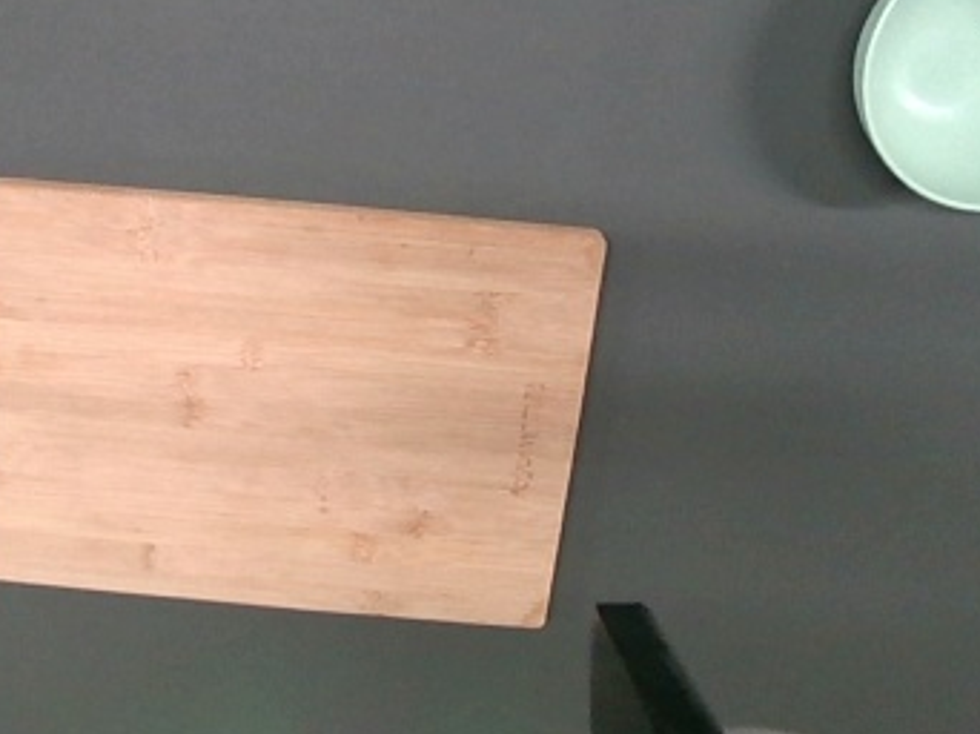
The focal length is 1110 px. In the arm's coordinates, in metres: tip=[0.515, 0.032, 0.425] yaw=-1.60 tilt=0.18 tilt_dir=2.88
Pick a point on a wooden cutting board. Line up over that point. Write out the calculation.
Wooden cutting board: pixel (296, 405)
Spot straight below the gripper: (354, 158)
Error right in the picture ≈ -0.034 m
Error up in the picture ≈ -0.135 m
Picture right, in the arm's axes = (cos(yaw), sin(yaw)) = (cos(-1.60), sin(-1.60)) = (-0.029, -1.000)
Picture up, in the arm's axes = (-sin(yaw), cos(yaw)) = (1.000, -0.029)
Move = error right * picture right + error up * picture up = -0.034 * (-0.029, -1.000) + (-0.135) * (1.000, -0.029) = (-0.134, 0.038) m
New position = tip + move = (0.515, 0.032) + (-0.134, 0.038) = (0.381, 0.070) m
Length of the move = sqrt((-0.134)^2 + 0.038^2) = 0.139 m
Lined up before the move (within 0.02 m)? 0.139 >= 0.02, so no
